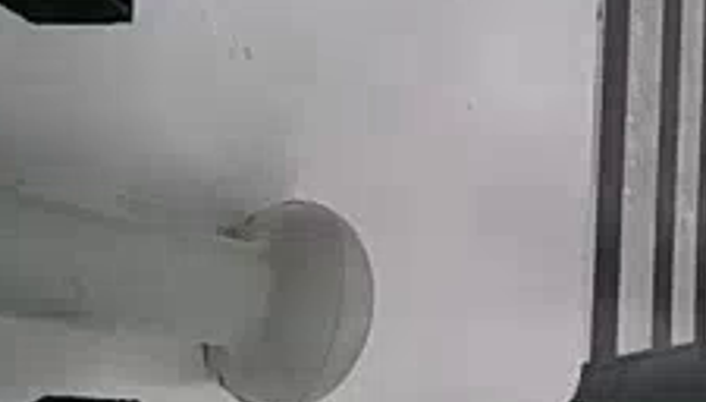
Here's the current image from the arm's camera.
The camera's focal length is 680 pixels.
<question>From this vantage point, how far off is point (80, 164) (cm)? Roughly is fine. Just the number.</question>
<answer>22</answer>
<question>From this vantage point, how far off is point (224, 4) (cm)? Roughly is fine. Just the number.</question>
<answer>26</answer>
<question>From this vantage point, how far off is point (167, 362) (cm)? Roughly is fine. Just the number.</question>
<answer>25</answer>
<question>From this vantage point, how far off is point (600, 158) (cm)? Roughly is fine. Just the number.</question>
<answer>275</answer>
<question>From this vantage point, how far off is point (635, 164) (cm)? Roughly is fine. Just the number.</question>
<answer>313</answer>
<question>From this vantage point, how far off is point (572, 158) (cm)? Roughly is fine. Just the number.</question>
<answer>53</answer>
